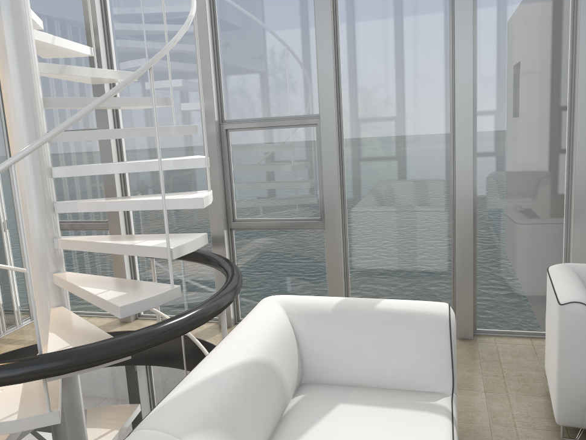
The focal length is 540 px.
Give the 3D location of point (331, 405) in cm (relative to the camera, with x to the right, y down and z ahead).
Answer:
(16, 78, 226)

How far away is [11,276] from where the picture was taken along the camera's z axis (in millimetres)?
4496

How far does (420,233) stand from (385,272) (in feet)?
1.29

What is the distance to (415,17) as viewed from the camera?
3612mm

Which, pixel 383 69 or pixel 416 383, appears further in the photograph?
pixel 383 69

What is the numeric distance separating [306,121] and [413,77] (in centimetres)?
81

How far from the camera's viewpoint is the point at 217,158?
4.05 meters

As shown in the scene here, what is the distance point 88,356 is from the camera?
2.21 meters

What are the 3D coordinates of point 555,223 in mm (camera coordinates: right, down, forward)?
(1766, 26, 3615)

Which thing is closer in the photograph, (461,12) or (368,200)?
(461,12)

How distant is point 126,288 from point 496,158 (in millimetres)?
2528

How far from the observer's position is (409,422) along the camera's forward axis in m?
2.10

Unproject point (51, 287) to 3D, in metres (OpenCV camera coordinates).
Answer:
(-1.39, 0.39, 3.08)

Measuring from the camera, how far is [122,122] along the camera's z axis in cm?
434

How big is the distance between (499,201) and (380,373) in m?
1.82

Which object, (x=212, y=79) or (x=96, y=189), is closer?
(x=212, y=79)

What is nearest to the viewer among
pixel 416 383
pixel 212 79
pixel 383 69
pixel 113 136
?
pixel 416 383

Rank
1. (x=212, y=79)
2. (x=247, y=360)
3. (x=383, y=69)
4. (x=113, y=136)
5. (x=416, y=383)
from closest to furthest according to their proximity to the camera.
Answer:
(x=247, y=360) → (x=416, y=383) → (x=113, y=136) → (x=383, y=69) → (x=212, y=79)

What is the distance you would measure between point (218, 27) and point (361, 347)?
2.68m

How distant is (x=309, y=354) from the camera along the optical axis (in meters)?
2.51

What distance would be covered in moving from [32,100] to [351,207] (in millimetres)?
2202

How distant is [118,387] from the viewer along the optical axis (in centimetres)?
491

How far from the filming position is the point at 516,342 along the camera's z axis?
3698mm
